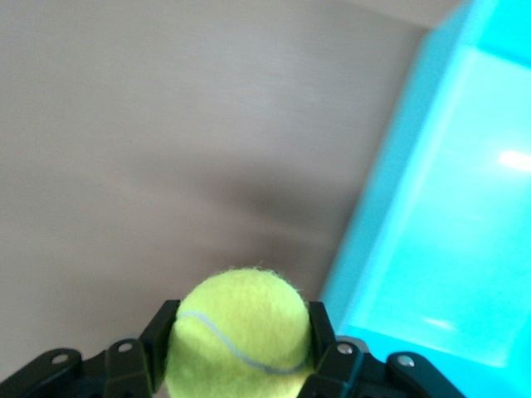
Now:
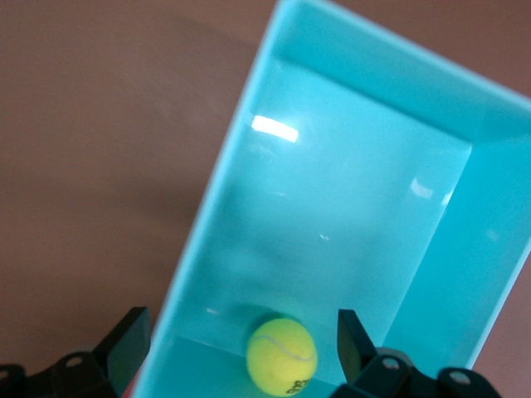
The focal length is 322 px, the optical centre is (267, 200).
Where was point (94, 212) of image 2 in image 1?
[243, 203]
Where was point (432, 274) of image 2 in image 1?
out of view
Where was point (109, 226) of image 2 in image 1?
[257, 215]
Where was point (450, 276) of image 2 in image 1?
out of view
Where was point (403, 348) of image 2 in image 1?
out of view
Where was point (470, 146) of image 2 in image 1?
out of view
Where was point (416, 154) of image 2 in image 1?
out of view
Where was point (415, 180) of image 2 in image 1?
out of view
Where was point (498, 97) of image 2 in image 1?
out of view
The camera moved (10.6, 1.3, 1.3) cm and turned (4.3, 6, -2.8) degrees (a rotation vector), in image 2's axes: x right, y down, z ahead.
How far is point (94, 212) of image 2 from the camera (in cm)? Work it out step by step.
Same point in image 1: (243, 203)
Lens distortion: small
With the camera's turn undone = (243, 203) rotated by (-4.3, -6, 2.8) degrees = (208, 225)
Parallax in x = 208 − 94 = 114 px
Pixels from centre = 208 − 267 = -59 px
Depth = (focal length × move right − pixels from centre × move ahead) / parallax = (322 × 10.6 − (-59) × 1.3) / 114 = (3413.2 − (-76.7)) / 114 = 3489.9 / 114 = 30.6 cm
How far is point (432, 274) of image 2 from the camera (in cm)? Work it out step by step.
Same point in image 1: out of view, so can't triangulate
Estimated depth ≈ 31.9 cm
